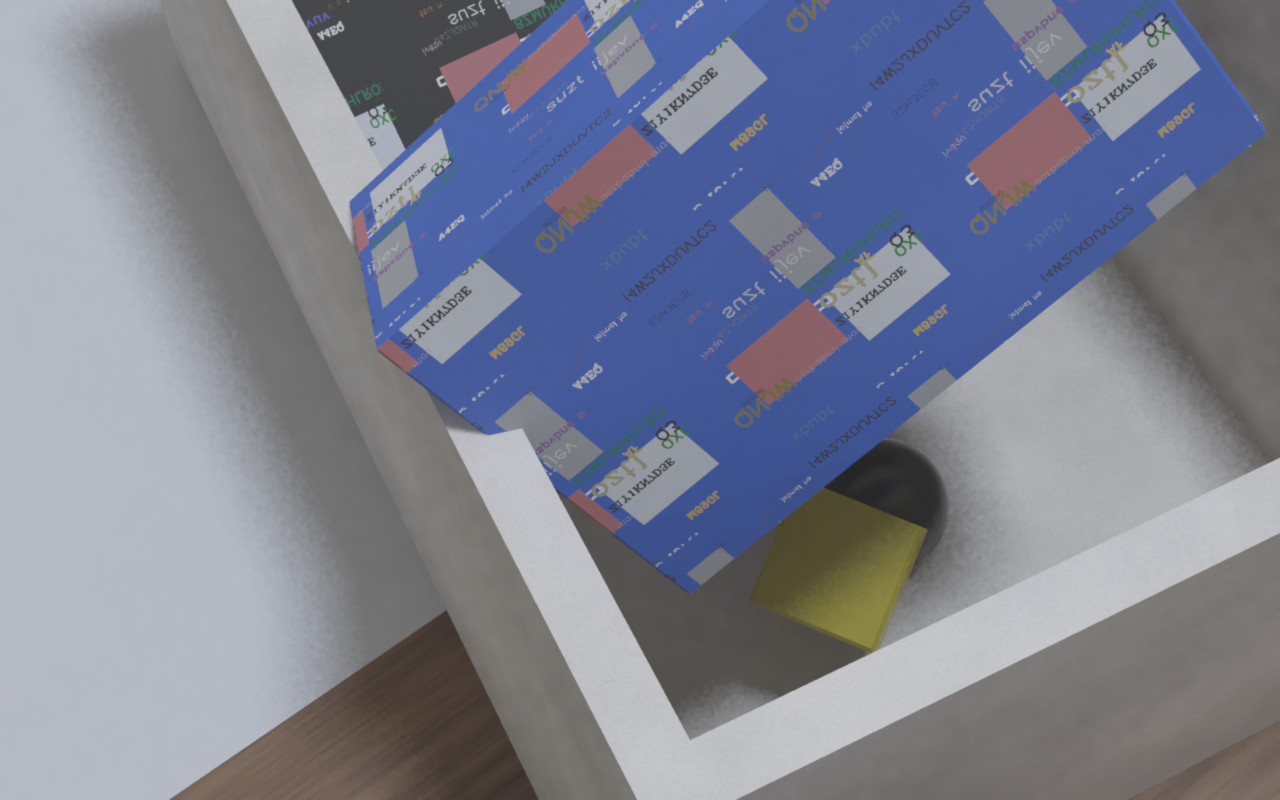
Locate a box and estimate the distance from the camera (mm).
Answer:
(769, 231), 369 mm

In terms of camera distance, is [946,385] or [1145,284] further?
[1145,284]

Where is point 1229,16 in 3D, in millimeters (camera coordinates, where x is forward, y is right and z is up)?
(499, 159, 103)

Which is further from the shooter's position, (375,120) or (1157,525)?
(375,120)

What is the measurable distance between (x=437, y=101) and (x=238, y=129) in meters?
0.105

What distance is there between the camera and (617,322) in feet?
1.225

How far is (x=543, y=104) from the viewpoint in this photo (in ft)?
1.236

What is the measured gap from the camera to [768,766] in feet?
1.132

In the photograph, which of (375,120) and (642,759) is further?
(375,120)

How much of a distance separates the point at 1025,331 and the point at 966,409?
3.6cm

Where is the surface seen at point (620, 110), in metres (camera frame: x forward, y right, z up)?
(0.354, -0.004, 0.055)

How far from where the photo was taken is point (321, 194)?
0.423 m

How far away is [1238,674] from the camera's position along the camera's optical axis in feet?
1.493

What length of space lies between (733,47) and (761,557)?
238 mm

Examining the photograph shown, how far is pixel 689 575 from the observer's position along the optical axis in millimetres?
416

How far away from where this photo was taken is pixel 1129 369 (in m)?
0.586

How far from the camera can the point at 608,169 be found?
353 mm

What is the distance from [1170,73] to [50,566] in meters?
0.359
